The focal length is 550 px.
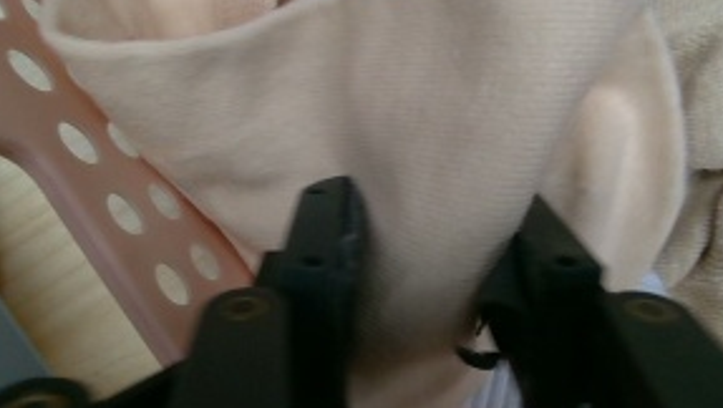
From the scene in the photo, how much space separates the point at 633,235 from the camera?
9.4 centimetres

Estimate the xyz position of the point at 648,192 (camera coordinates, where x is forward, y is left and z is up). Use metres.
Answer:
(0.092, -0.049, 0.002)

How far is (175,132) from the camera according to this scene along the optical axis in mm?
109

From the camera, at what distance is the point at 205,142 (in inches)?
4.09

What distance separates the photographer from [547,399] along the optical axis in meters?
0.075

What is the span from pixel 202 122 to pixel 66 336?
0.275ft

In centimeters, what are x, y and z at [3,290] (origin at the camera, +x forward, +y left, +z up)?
(14.4, 9.4, -2.3)

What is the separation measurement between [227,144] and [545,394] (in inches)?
2.53

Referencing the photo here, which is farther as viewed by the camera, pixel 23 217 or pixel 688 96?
pixel 23 217

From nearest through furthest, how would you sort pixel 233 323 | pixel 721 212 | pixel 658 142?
pixel 233 323, pixel 658 142, pixel 721 212

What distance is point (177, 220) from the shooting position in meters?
0.114

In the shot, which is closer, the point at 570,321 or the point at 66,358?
the point at 570,321

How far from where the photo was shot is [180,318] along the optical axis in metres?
0.098

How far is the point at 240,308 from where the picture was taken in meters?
0.070

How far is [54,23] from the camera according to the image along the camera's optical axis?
0.105 meters

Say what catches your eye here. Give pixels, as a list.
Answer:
- beige sock [416, 94]

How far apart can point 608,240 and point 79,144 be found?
0.095 m
